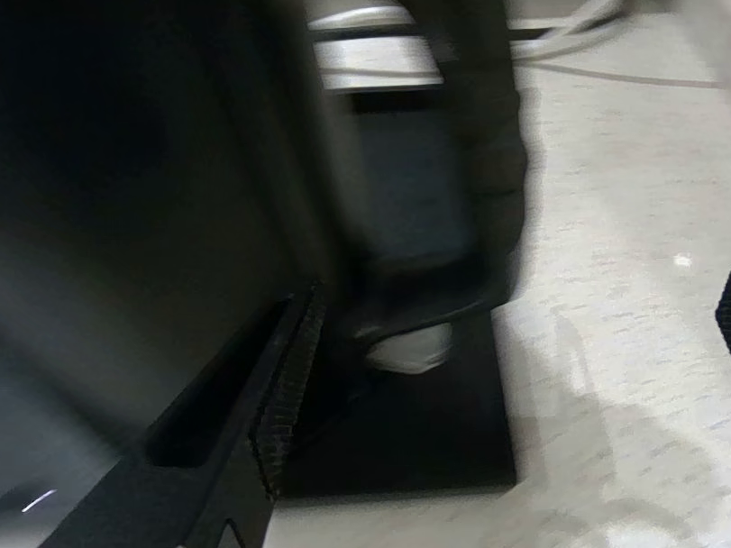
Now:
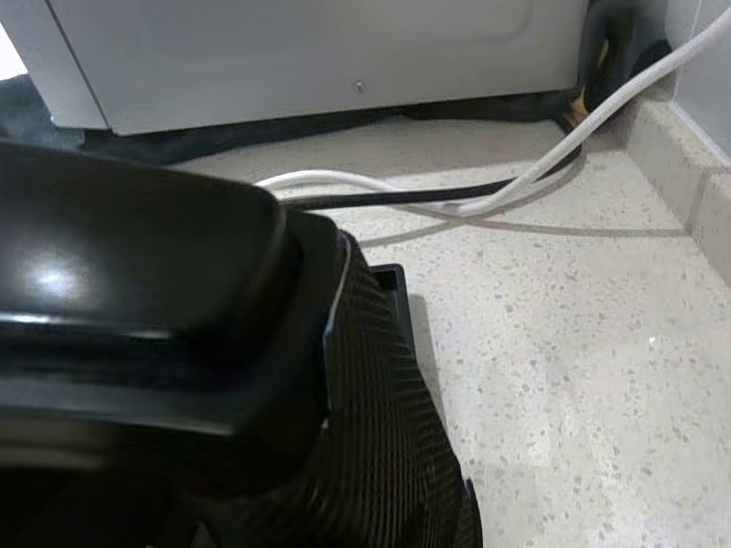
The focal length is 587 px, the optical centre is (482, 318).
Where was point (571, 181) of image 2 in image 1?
[616, 37]
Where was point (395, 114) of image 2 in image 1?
out of view
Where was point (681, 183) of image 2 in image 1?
[718, 37]
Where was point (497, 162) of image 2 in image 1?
[550, 15]
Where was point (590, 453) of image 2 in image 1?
[611, 246]
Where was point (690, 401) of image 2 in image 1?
[702, 217]
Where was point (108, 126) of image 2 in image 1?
out of view
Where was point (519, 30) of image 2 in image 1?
out of view
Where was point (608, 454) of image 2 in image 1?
[626, 248]
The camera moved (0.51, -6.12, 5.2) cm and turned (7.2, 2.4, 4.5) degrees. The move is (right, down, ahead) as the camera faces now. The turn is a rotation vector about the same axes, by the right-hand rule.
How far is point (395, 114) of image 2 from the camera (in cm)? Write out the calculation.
Same point in image 1: out of view, so can't triangulate
Depth ≈ 41.2 cm
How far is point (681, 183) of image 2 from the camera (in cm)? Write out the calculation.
Same point in image 1: (718, 37)
Lens distortion: small
Without the rotation = (718, 37) rotated by (-7.2, -2.4, -4.5) degrees = (660, 111)
Parallax in y = 111 − 183 = -72 px
Pixels from centre = 111 − 318 = -207 px
Depth = (focal length × move down − pixels from centre × move ahead) ÷ parallax = (587 × (-6.12) − (-207) × 5.2) ÷ (-72) = (-3592.44 − (-1076.4)) ÷ (-72) = -2516.04 ÷ (-72) = 34.9 cm
